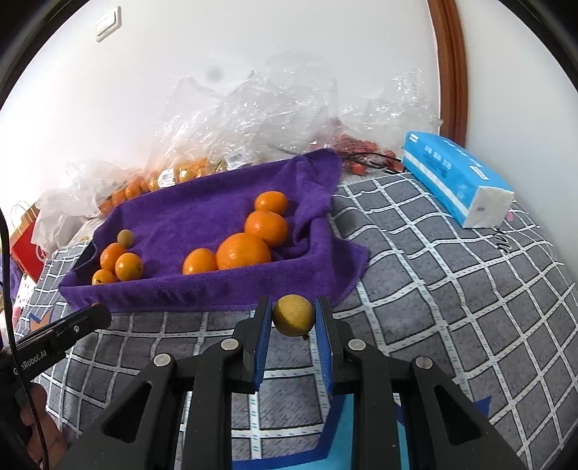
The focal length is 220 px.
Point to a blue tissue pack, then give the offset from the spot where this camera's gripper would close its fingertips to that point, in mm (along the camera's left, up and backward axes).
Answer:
(455, 177), offset (-174, 111, -56)

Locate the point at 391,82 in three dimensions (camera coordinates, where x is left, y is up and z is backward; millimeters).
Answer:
(-185, 310, -308)

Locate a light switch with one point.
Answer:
(108, 23)

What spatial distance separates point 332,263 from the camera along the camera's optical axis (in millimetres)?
156

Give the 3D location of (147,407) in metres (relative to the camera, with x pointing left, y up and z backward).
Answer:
(0.043, -0.047, -0.041)

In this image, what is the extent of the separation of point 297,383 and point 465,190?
231 mm

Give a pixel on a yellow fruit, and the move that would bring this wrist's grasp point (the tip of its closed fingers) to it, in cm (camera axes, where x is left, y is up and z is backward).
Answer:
(293, 315), offset (0.1, 0.2, 2.3)

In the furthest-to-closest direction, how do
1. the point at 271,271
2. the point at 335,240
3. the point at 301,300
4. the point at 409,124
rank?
the point at 409,124 → the point at 335,240 → the point at 271,271 → the point at 301,300

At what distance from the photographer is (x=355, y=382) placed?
64 mm

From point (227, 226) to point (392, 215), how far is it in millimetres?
188

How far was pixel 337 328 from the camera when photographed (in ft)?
0.30

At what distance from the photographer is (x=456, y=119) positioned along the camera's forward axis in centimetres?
36.4

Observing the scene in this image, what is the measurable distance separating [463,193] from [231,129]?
370 millimetres

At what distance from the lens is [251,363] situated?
0.232 ft

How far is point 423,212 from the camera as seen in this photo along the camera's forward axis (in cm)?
20.9

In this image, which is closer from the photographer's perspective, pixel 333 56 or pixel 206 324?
pixel 206 324

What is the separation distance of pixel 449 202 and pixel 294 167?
20.1 cm

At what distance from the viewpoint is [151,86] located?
33.1cm

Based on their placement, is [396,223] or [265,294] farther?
[396,223]

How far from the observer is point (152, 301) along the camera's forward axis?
161 mm
